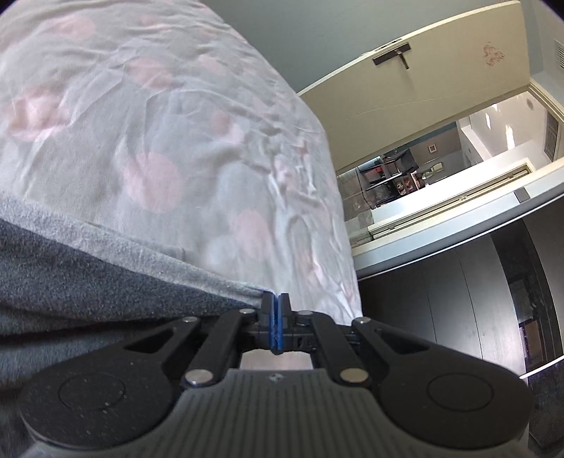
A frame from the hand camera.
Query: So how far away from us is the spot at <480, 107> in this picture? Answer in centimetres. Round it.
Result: 139 cm.
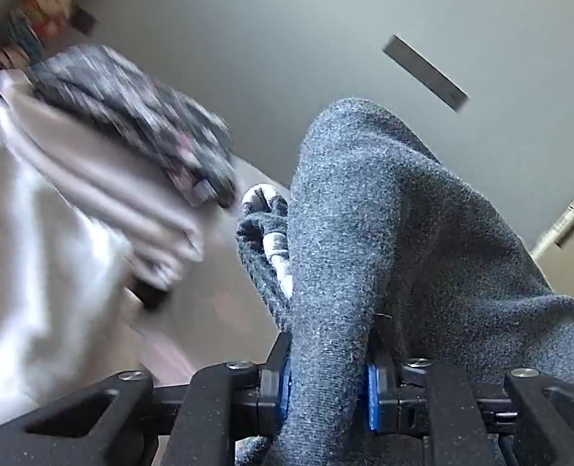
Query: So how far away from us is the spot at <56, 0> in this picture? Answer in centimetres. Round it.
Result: 158 cm.
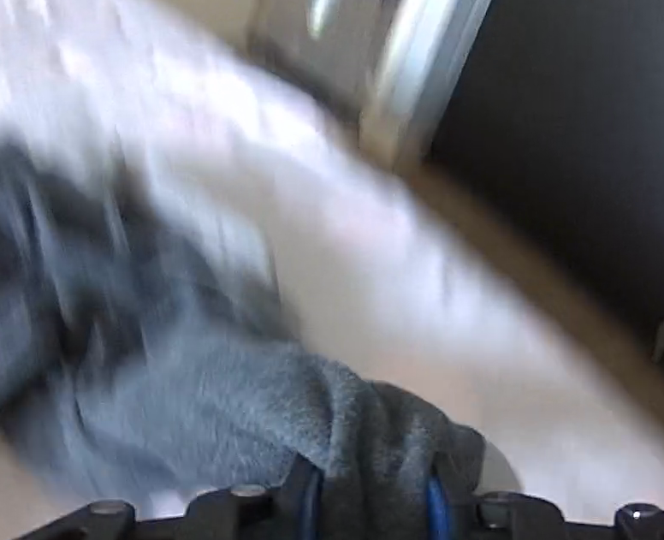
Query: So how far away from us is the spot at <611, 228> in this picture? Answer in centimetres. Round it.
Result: 138 cm.
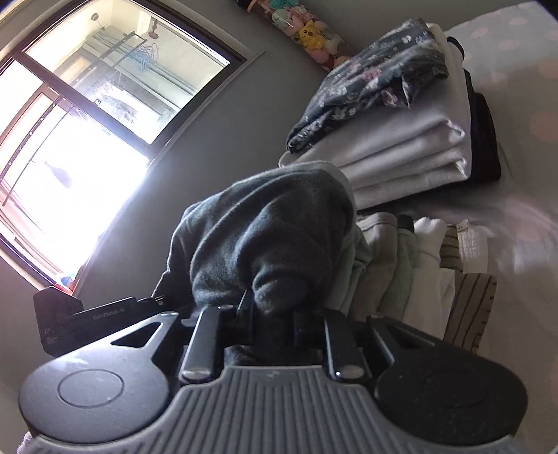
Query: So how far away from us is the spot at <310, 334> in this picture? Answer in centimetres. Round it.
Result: 9 cm.
